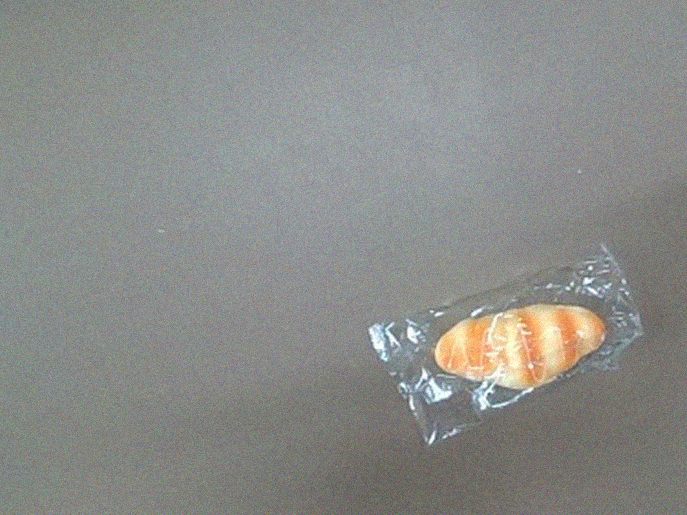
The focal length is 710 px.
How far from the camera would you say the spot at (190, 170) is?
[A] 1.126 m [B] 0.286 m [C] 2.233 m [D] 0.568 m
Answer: [D] 0.568 m
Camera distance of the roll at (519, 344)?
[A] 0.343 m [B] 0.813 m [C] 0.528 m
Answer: [C] 0.528 m
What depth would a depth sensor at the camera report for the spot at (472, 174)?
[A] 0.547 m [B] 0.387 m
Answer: [A] 0.547 m
